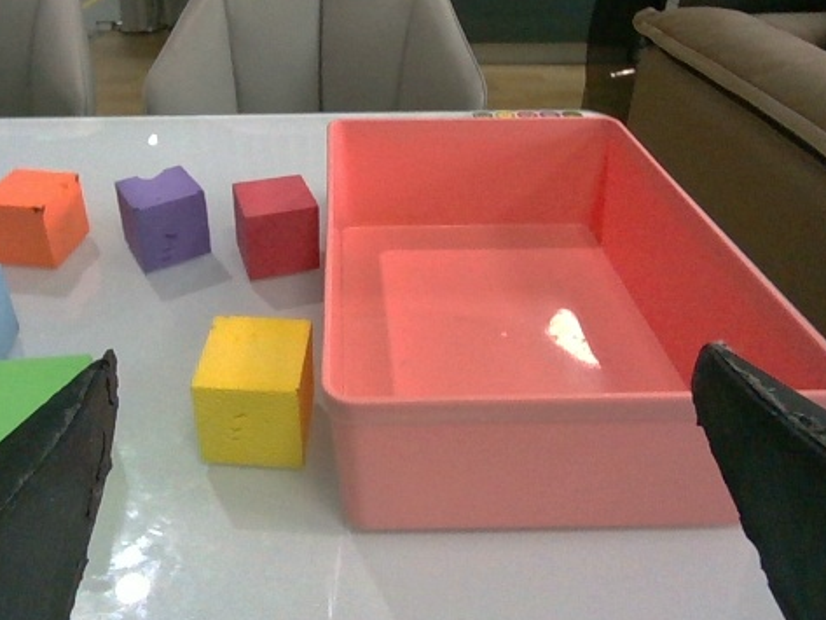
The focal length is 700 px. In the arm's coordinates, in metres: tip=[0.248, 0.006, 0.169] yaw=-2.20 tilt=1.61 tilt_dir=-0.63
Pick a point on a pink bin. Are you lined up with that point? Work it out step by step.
Pink bin: pixel (530, 458)
Going straight down, the gripper lands: below the picture
Offset right in the picture: about 0.085 m
Offset up in the picture: about 0.160 m
Picture right, in the arm's axes = (cos(yaw), sin(yaw)) = (cos(-2.20), sin(-2.20)) = (-0.589, -0.808)
Picture up, in the arm's axes = (-sin(yaw), cos(yaw)) = (0.808, -0.589)
Move = offset right * picture right + offset up * picture up = 0.085 * (-0.589, -0.808) + 0.160 * (0.808, -0.589) = (0.079, -0.163) m
Target = tip + move = (0.248, 0.006) + (0.079, -0.163) = (0.327, -0.157) m
Distance to move = sqrt(0.079^2 + (-0.163)^2) = 0.181 m
Lined up (within 0.02 m)? 0.181 >= 0.02, so no
